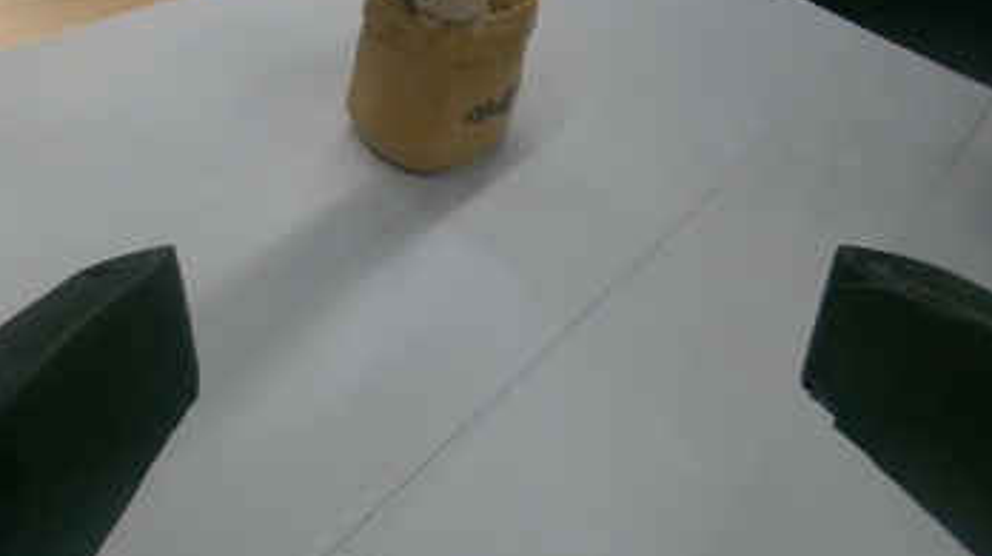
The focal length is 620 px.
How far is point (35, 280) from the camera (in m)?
0.233
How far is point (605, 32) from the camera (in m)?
0.413
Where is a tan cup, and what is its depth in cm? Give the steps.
Pixel: (434, 89)
Edges: (354, 76), (520, 76)
Size in the image = 520 - 354 = 166 px
Actual size ~ 7.6 cm
Depth = focal length * actual size / size in the image = 620 * 7.6 / 166 = 28.4 cm
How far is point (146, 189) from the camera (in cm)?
26.8
